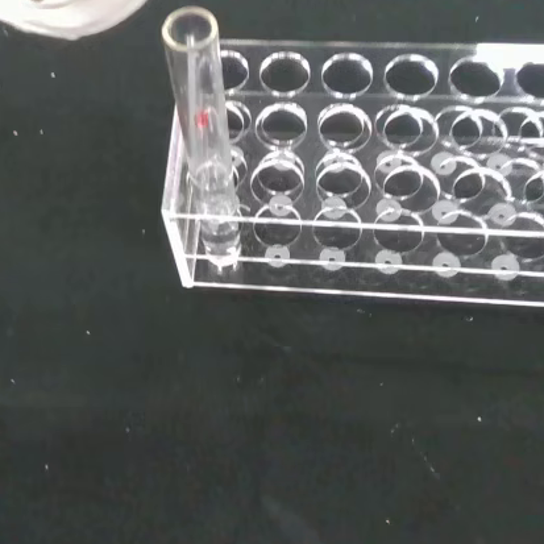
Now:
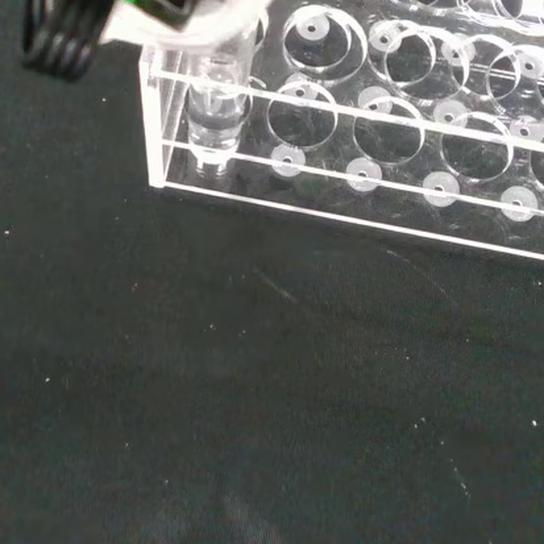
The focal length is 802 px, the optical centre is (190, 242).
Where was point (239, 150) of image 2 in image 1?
[241, 255]
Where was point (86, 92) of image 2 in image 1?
[130, 228]
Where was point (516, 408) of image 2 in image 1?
[464, 409]
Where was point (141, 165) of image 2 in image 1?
[174, 274]
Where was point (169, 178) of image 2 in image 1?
[196, 280]
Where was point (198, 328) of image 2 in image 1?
[228, 381]
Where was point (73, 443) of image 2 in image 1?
[151, 472]
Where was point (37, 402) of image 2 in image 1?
[123, 447]
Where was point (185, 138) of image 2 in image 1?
[203, 252]
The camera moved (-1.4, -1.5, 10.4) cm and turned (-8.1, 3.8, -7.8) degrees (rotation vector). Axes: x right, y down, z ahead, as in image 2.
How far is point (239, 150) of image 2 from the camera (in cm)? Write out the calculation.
In image 1: (241, 255)
Lens distortion: small
With the camera's turn undone = (241, 255) rotated by (8.1, -3.8, 7.8) degrees = (193, 145)
Shift in x = 193 - 239 = -46 px
Pixels from centre = 193 - 190 = 3 px
Depth = (focal length · move right - pixels from centre · move ahead) / shift = (802 · (-1.4) - 3 · 10.4) / (-46) = (-1122.8 - 31.2) / (-46) = -1154 / (-46) = 25.1 cm
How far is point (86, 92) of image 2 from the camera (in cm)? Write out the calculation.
In image 1: (130, 228)
Lens distortion: small
With the camera's turn undone = (130, 228) rotated by (8.1, -3.8, 7.8) degrees = (85, 101)
Shift in y = 101 - 92 = 9 px, too small to triangulate
Depth ≈ 26.3 cm
